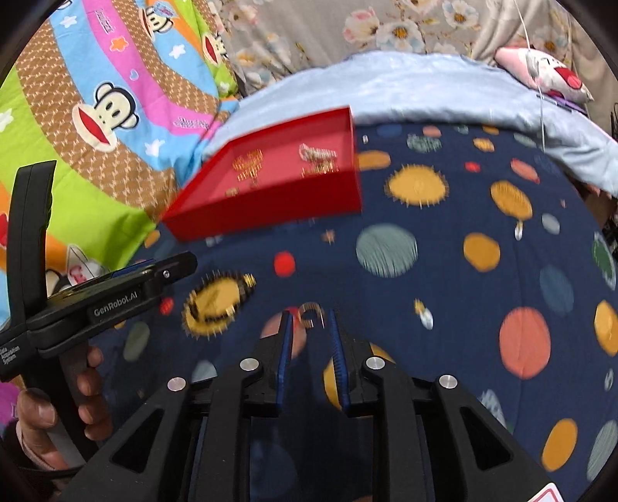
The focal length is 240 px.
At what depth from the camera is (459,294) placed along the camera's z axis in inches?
5.57

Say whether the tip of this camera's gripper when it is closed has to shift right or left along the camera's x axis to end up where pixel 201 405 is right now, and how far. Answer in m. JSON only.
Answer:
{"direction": "left", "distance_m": 0.036}

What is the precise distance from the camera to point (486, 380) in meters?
0.099

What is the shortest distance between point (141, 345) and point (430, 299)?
270mm

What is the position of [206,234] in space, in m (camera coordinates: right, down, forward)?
(-0.125, -0.031, 0.270)

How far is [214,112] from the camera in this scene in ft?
1.892

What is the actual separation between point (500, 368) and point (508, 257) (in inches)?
3.58

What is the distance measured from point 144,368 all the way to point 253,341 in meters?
0.128

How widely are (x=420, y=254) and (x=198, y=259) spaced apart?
0.748ft

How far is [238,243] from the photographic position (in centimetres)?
24.7

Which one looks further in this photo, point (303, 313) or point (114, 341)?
point (114, 341)

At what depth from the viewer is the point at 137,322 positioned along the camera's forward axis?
0.716 feet

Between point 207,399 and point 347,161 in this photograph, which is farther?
point 347,161

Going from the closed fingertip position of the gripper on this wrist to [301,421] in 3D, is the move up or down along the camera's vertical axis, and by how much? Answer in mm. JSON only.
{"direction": "down", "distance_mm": 61}

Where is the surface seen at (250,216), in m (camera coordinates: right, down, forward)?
(-0.062, -0.045, 0.240)

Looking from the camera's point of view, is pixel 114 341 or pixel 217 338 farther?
pixel 114 341

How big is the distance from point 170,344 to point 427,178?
313mm

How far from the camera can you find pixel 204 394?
0.065 m

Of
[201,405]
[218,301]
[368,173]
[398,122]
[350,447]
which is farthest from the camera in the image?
[398,122]

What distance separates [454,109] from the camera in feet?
0.958

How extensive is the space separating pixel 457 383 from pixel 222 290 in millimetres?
200

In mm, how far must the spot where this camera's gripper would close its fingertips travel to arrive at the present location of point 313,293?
53

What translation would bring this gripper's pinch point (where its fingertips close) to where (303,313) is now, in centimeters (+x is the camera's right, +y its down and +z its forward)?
(-0.6, 0.2, 4.4)

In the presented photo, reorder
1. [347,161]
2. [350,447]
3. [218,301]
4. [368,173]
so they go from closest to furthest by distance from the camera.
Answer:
[350,447] < [218,301] < [368,173] < [347,161]

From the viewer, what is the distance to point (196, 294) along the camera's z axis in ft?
0.715

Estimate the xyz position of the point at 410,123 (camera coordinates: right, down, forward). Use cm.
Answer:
(17.3, -23.6, 33.9)

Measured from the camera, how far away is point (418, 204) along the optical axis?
20.8 centimetres
